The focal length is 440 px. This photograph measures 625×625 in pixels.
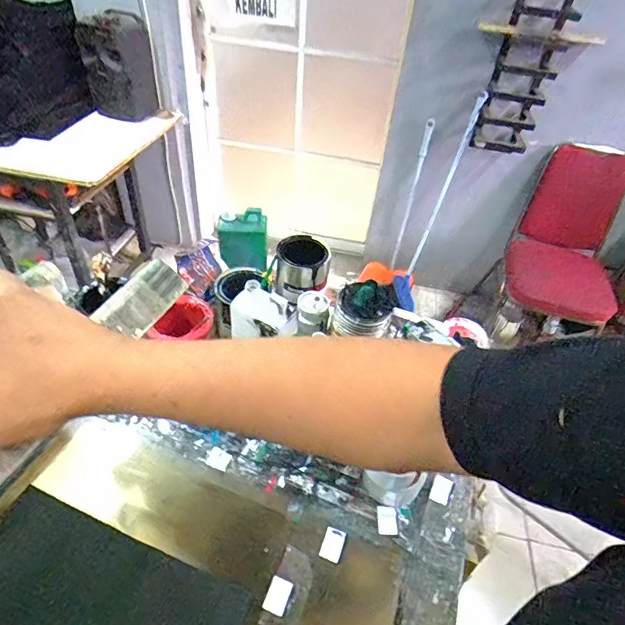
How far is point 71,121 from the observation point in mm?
1797

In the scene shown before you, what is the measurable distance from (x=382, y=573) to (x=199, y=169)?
2.279 metres

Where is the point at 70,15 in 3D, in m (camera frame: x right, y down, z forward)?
(-0.884, -1.084, 1.604)

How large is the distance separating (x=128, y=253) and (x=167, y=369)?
7.389ft

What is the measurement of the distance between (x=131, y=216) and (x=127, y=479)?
1738mm

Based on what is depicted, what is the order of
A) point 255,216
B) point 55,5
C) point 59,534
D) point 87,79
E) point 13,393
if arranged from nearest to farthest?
point 13,393 < point 59,534 < point 255,216 < point 55,5 < point 87,79

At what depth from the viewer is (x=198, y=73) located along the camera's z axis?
201.8cm

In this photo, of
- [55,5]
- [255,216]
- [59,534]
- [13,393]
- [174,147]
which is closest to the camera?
[13,393]

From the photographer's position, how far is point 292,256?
84.8 centimetres

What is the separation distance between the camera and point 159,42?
1.809 metres

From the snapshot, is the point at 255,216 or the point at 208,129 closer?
the point at 255,216

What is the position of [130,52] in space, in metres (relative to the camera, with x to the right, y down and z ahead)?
(-0.720, -1.030, 1.740)

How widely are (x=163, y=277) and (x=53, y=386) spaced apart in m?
0.153

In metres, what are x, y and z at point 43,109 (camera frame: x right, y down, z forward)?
(-1.060, -0.800, 1.733)

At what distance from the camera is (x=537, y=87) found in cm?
146.3

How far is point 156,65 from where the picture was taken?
1848 millimetres

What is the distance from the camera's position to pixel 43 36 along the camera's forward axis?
1610 mm

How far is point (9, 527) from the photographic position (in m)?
0.631

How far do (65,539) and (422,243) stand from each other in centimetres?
200.8

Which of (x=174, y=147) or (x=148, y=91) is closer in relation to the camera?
(x=148, y=91)

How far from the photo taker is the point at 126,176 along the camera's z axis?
6.709ft

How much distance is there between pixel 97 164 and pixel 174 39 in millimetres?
620

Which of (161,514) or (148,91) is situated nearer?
(161,514)
